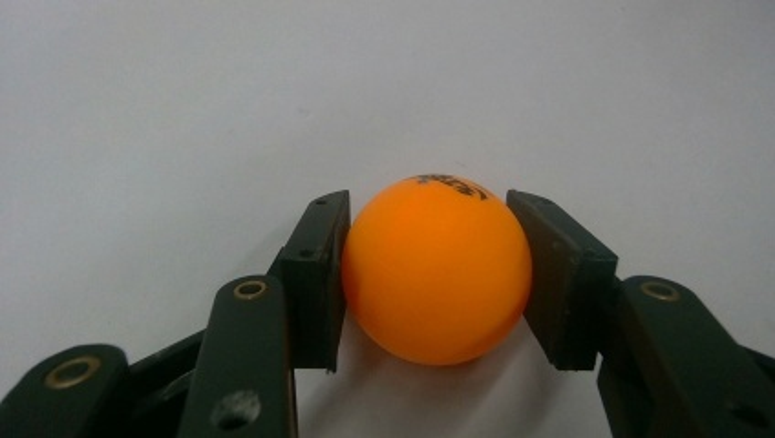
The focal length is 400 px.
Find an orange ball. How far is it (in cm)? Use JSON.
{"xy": [437, 265], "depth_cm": 6.7}
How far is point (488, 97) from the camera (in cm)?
14.1
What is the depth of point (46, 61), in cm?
15.3
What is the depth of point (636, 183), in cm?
12.3
